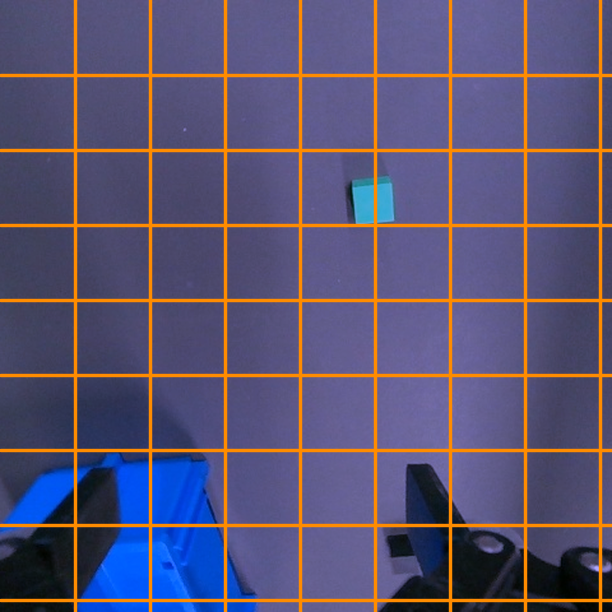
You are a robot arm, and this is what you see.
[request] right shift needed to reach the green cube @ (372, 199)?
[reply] Yes.
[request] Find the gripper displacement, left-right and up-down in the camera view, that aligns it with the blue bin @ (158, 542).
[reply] Left: 12.9 cm and down: 20.3 cm.
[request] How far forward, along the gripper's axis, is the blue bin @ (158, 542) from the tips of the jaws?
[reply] 32.1 cm.
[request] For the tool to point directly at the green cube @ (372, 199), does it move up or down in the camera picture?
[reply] Up.
